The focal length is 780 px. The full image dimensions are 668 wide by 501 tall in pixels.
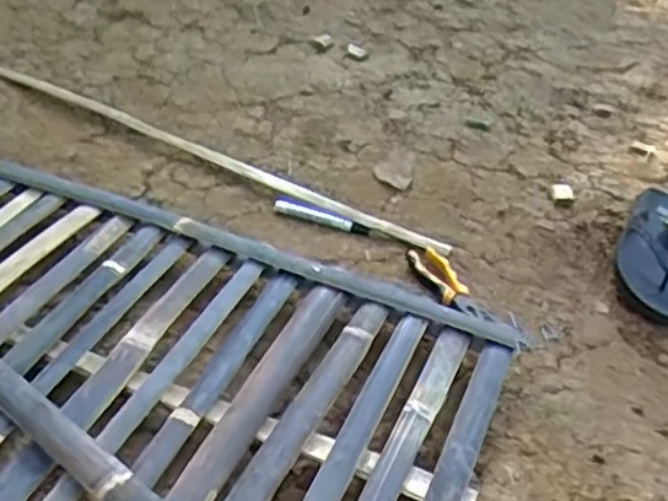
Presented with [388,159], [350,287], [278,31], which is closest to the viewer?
[350,287]

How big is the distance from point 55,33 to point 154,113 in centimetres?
35.7

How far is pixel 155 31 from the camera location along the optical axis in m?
1.684

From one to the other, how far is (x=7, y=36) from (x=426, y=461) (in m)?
1.177

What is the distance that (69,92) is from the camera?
1363 mm

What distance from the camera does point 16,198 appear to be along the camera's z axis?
1071 millimetres

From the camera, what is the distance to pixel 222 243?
3.322 feet

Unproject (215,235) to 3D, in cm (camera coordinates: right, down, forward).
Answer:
(-15.4, -2.0, 101.5)

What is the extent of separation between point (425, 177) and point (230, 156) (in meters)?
0.321

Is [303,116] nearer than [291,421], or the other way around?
[291,421]

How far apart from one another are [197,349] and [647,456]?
0.514m

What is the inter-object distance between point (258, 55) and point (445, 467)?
1101mm

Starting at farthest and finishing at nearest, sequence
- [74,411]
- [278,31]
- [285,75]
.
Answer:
[278,31], [285,75], [74,411]

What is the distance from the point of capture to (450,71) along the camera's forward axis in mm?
1613

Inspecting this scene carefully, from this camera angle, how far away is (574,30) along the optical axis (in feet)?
6.238

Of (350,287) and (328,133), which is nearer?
(350,287)

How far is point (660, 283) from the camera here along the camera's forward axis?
41.65 inches

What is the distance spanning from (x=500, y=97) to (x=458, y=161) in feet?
0.923

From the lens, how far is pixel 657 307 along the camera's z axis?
1.036 meters

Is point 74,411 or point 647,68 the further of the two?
point 647,68

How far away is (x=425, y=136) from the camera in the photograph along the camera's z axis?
1383mm

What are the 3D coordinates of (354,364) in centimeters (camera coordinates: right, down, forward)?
(2.2, 12.5, 86.0)

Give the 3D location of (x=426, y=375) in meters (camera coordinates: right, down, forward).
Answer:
(0.102, 0.137, 0.859)
